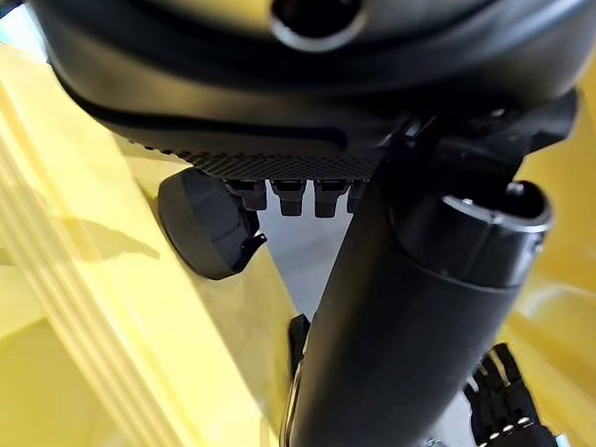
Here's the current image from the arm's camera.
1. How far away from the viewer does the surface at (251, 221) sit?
34.9 centimeters
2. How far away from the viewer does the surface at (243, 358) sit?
32.7 centimeters
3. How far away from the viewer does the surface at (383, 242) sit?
5.2 centimeters
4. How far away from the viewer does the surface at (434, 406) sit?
6.0 centimeters
